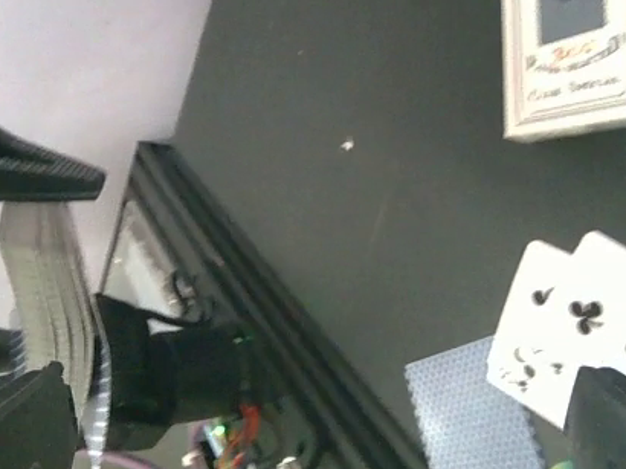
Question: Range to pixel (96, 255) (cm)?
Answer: around 70.7 centimetres

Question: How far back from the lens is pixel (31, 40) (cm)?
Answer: around 53.7 centimetres

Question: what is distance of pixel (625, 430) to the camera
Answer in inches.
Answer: around 3.1 inches

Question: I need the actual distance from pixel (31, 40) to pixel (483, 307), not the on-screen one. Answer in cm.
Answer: around 47.5 centimetres

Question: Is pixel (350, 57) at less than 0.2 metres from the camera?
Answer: no

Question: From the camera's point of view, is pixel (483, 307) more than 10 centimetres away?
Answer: yes

